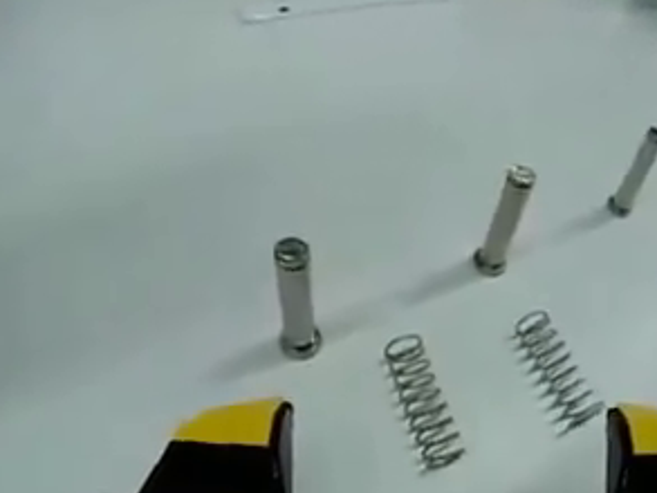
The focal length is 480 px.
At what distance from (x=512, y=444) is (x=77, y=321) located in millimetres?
192

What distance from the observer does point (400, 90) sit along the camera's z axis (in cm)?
32.8

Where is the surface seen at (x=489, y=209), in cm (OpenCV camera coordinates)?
(8.7, -2.0, 24.6)

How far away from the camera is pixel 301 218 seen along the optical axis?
0.792 ft

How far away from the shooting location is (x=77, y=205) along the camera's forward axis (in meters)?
0.246

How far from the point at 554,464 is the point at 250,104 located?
277mm

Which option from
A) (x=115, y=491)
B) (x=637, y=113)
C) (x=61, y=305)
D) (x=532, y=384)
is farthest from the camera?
(x=637, y=113)

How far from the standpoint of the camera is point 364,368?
186mm

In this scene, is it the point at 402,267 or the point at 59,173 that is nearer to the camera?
the point at 402,267

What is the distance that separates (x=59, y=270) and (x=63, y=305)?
0.91 inches

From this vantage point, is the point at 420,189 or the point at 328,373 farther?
the point at 420,189

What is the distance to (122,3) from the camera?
1.498 ft

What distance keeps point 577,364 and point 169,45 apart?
38.8 centimetres

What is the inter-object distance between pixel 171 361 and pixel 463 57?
0.331 metres

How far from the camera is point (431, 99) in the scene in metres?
0.321

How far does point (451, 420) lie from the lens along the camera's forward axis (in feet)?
0.557

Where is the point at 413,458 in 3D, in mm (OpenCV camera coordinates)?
(27, 78, 160)

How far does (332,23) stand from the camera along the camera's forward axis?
0.409 metres

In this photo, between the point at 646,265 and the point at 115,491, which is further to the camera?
the point at 646,265

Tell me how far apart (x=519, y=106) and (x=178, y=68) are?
269 mm

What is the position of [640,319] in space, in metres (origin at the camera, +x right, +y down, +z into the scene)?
(0.149, 0.040, 0.193)

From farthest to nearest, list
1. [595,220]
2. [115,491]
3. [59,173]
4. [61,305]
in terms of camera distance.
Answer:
[59,173], [595,220], [61,305], [115,491]

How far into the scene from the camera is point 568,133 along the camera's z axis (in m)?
0.298
